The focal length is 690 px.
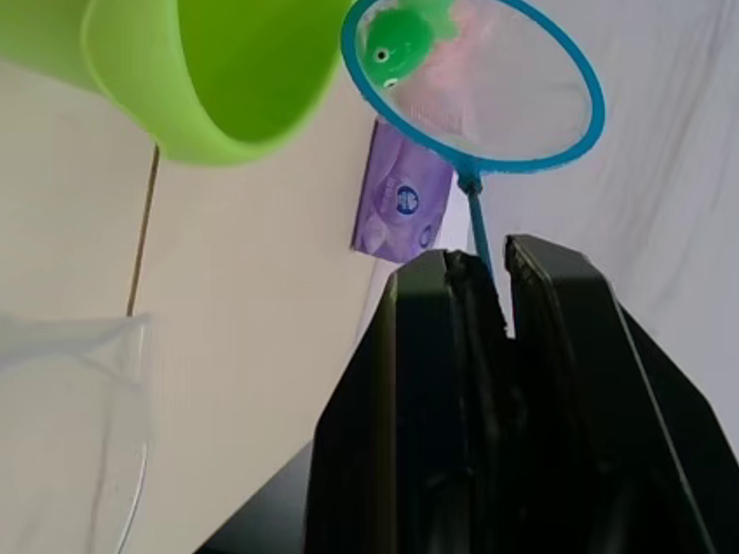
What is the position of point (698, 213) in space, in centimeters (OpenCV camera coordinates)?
(29.6, -5.7, 59.2)

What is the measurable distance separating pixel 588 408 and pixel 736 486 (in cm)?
1.5

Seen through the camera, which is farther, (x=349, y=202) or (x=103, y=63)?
(x=349, y=202)

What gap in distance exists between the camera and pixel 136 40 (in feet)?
0.438

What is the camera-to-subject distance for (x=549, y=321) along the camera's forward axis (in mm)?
69

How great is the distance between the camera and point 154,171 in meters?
0.269

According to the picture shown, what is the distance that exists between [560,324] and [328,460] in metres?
0.026

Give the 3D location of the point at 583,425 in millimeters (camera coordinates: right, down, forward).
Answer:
(19, 13, 60)

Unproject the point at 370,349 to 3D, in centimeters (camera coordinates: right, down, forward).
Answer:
(0.0, 0.8, 7.2)

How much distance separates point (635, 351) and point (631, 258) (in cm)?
58.9

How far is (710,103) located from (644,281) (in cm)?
16.8

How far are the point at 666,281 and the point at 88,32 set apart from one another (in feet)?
1.901

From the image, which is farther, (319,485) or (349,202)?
(349,202)

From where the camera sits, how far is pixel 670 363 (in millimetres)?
67

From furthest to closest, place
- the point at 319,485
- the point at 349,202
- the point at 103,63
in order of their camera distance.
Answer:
the point at 349,202, the point at 103,63, the point at 319,485

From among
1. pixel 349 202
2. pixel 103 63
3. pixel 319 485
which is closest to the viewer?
pixel 319 485

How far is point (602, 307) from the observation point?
70 mm

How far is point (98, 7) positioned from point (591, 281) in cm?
10.8

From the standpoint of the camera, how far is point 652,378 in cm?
6.4

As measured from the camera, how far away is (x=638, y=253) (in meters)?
0.612

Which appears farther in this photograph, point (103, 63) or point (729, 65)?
point (729, 65)

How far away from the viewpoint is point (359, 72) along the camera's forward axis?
0.169m

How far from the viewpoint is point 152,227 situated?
279 millimetres
